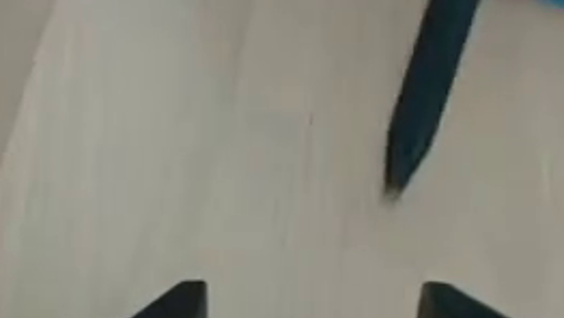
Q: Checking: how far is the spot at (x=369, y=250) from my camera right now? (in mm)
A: It's 168 millimeters away.
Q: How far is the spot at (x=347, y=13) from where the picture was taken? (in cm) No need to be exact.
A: The depth is 19 centimeters.
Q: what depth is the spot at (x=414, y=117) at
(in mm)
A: Estimated at 181 millimeters.
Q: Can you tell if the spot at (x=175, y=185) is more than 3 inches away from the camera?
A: Yes
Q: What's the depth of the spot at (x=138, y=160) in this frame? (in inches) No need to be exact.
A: Roughly 6 inches from the viewpoint.
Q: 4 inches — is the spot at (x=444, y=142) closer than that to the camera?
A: No
